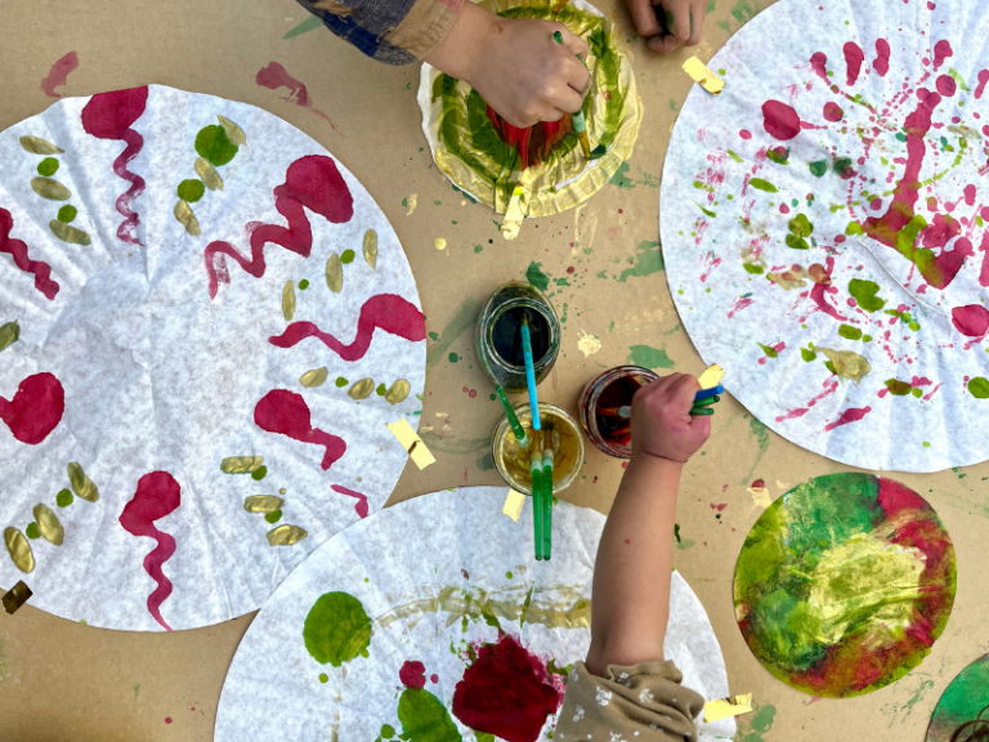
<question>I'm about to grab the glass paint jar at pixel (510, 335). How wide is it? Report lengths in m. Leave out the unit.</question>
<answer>0.057</answer>
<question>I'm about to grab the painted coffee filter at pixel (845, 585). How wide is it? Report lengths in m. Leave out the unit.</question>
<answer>0.166</answer>
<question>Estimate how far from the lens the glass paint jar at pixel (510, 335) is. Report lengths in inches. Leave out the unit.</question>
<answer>21.8</answer>
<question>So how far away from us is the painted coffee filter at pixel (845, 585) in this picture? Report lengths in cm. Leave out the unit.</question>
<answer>57.6</answer>
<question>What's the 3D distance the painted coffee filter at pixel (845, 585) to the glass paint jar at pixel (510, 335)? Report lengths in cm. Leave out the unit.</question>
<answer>30.4</answer>
